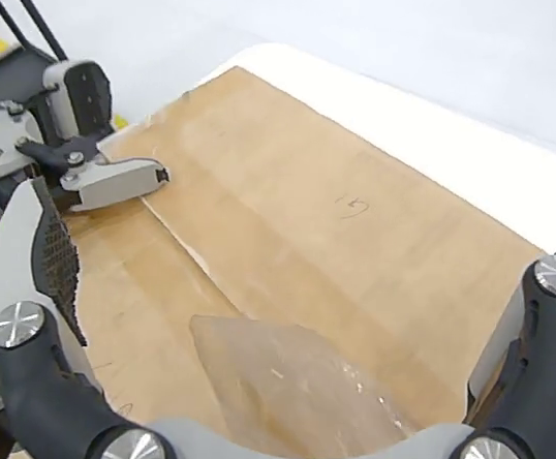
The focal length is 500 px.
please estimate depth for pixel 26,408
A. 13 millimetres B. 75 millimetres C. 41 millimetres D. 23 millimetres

B. 75 millimetres

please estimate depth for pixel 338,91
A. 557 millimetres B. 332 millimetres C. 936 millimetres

A. 557 millimetres

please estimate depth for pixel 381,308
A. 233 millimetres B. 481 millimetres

A. 233 millimetres

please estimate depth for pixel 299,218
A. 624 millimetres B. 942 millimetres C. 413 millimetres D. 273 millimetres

D. 273 millimetres

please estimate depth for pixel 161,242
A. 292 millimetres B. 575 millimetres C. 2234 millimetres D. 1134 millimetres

A. 292 millimetres

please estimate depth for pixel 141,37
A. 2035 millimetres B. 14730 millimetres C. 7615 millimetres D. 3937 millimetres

A. 2035 millimetres

